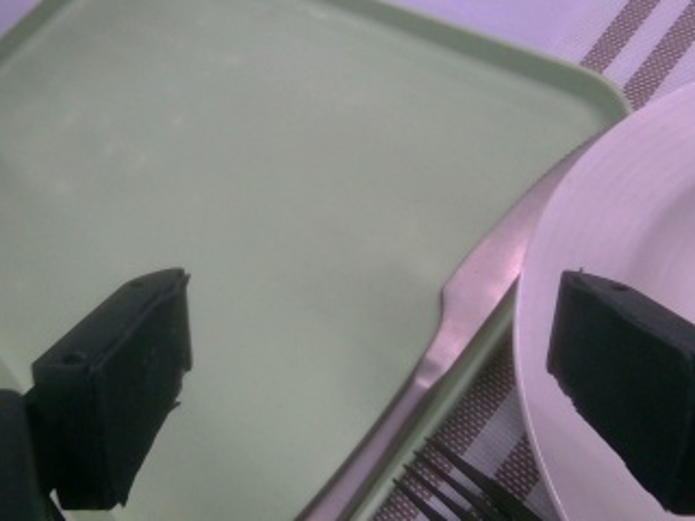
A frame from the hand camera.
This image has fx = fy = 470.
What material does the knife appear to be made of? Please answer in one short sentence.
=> The knife appears to be made of metal.
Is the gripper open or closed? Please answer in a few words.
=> The gripper is open.
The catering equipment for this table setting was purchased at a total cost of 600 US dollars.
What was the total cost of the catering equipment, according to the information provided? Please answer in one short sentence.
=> The total cost of the catering equipment was 600 US dollars.
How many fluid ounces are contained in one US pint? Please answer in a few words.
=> 16 US fluid ounces
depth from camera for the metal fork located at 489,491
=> 0.155 m
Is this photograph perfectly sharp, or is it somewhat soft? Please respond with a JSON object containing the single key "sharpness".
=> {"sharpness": "somewhat soft"}
